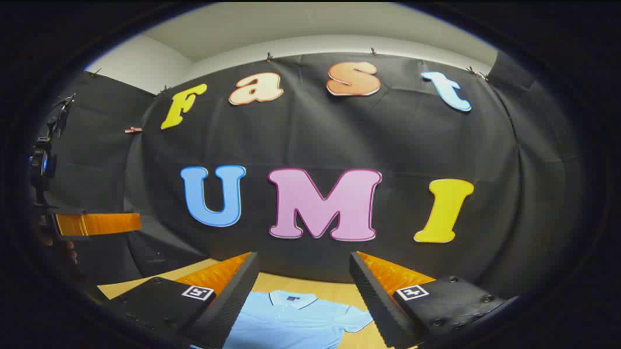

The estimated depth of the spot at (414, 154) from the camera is 502 millimeters.
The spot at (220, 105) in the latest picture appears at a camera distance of 621 millimeters.
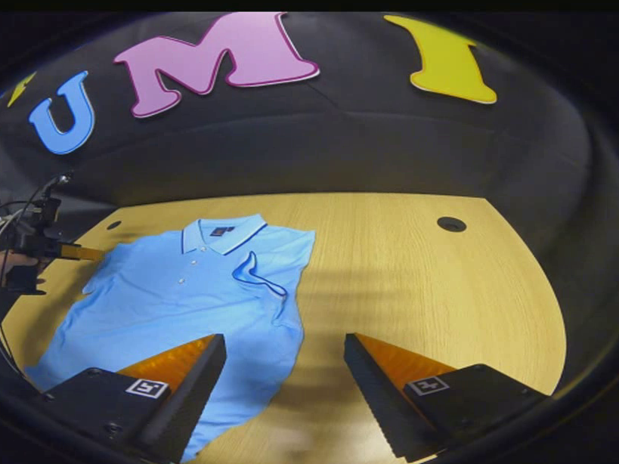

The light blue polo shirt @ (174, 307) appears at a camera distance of 268 millimeters.
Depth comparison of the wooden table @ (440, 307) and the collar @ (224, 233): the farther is the collar.
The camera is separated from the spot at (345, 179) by 514 millimeters.
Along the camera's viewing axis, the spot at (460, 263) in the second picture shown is 315 millimeters out.
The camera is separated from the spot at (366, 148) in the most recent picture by 431 millimeters.
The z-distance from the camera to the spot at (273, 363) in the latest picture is 203 millimeters.
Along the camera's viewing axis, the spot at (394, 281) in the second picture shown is 300 millimeters out.
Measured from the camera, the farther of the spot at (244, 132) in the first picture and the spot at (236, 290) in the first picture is the spot at (244, 132) in the first picture.
